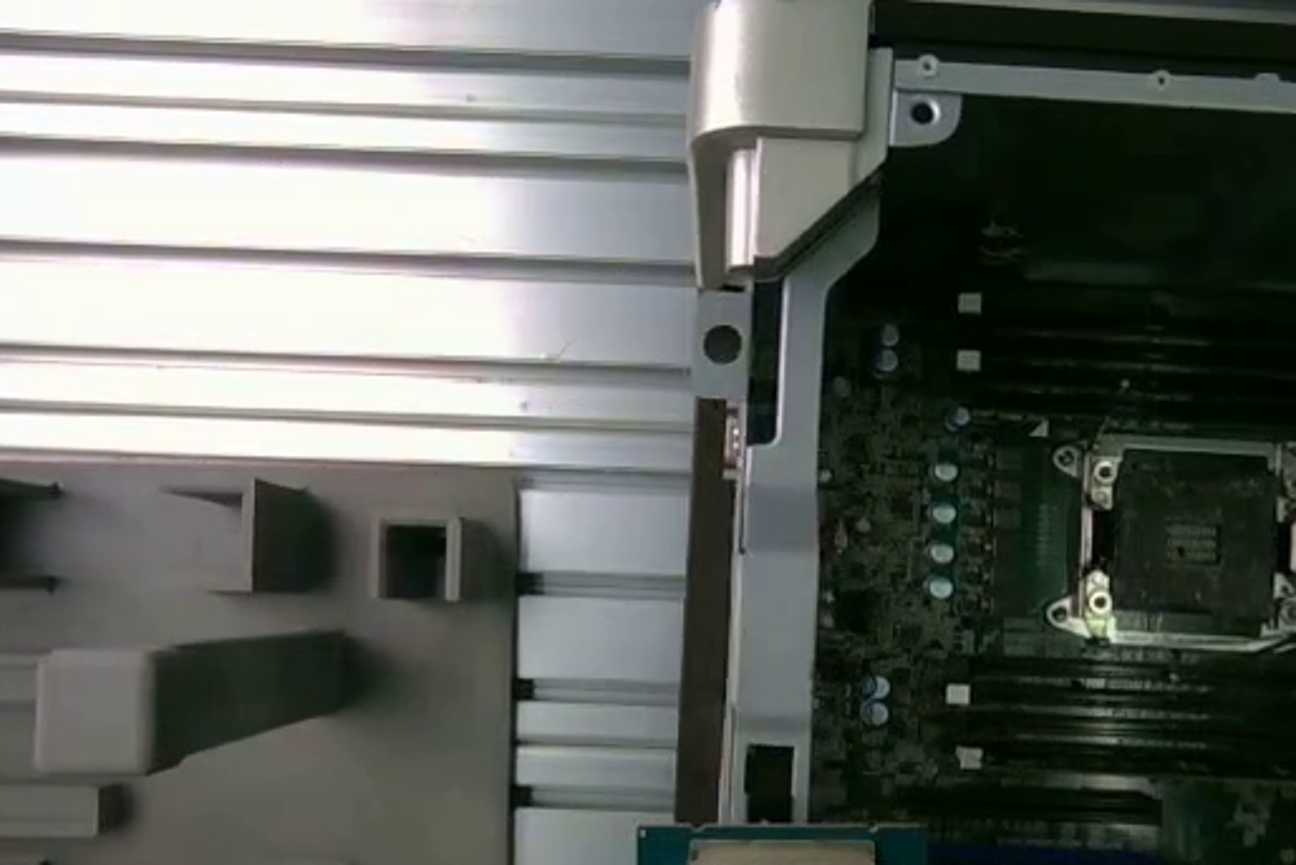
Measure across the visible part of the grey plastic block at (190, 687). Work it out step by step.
Actual span ≈ 2.8 cm
Endpoints: (187, 644), (195, 752)
Span in the image = √((195 − 187)² + (752 − 644)²) = 108 px
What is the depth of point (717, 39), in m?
0.214
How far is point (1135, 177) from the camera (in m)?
0.261
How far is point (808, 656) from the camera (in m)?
0.206
